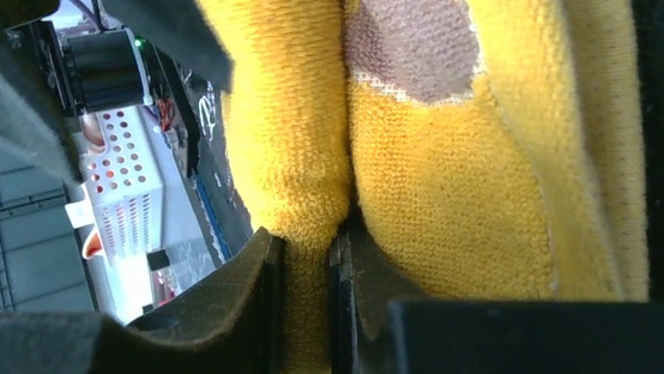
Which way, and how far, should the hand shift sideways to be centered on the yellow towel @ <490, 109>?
right: 33 millimetres
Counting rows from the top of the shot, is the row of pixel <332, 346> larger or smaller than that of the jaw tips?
larger
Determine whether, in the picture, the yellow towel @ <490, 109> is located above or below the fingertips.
above
